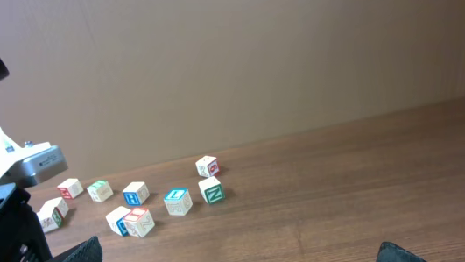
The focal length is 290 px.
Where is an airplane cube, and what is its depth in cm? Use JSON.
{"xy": [178, 202], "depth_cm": 43.5}
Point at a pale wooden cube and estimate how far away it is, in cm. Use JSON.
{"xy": [137, 220], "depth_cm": 40.9}
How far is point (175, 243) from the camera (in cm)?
39.0
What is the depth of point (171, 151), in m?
0.650
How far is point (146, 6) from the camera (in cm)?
52.6
